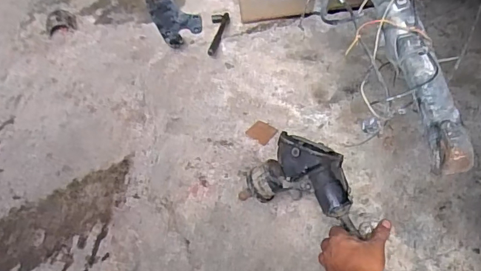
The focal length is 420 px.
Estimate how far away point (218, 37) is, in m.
1.064
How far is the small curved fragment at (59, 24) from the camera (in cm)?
117.6
